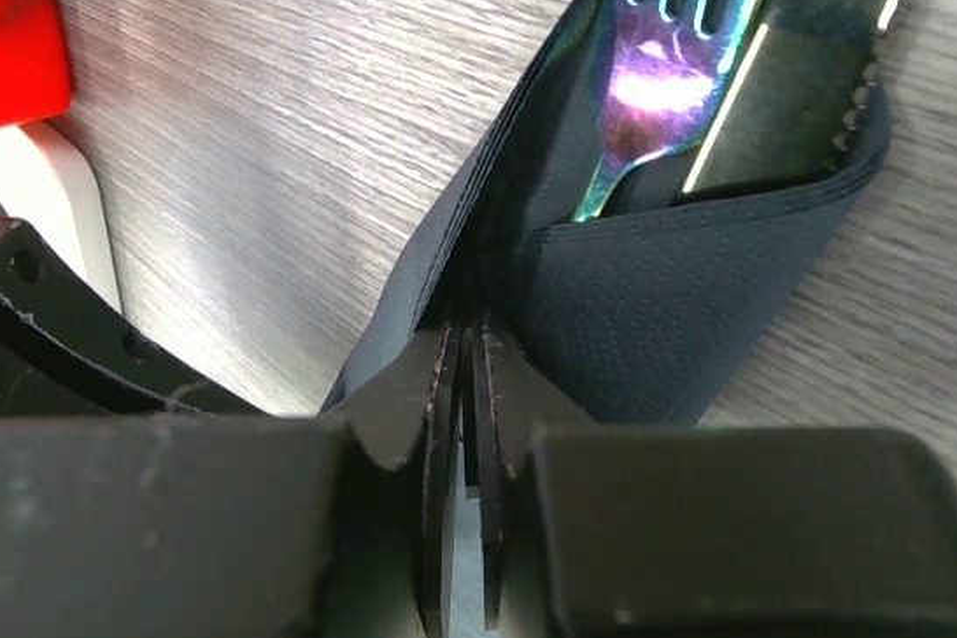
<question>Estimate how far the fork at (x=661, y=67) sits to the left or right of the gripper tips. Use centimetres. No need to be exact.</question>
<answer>right by 3</answer>
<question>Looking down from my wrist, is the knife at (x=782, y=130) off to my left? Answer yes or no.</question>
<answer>no</answer>
